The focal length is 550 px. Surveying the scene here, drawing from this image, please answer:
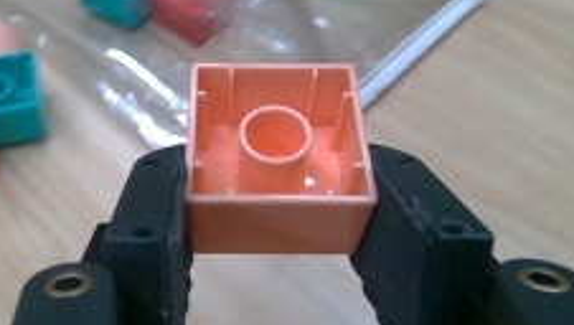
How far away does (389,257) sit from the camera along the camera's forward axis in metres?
0.087

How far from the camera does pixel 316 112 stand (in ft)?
0.394

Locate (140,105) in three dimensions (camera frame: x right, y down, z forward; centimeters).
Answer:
(-6.3, -2.5, 23.2)

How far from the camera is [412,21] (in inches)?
11.37

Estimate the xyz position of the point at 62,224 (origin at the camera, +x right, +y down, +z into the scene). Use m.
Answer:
(-0.082, 0.023, 0.194)

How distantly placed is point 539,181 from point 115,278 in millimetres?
204

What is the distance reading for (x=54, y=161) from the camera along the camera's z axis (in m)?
0.210

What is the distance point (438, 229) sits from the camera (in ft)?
0.249

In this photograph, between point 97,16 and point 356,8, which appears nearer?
point 97,16

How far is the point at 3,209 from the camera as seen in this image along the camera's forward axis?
0.195m

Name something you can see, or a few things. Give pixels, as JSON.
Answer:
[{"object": "orange toy brick", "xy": [275, 158]}]

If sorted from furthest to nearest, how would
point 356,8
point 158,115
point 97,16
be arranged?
point 356,8 → point 97,16 → point 158,115

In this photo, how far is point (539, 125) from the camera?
0.252 meters

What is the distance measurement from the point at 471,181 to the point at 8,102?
0.184m

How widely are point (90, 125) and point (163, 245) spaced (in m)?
0.168

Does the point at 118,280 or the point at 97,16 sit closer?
the point at 118,280

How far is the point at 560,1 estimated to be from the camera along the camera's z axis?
1.027 feet

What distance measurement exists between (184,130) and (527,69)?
0.166 metres
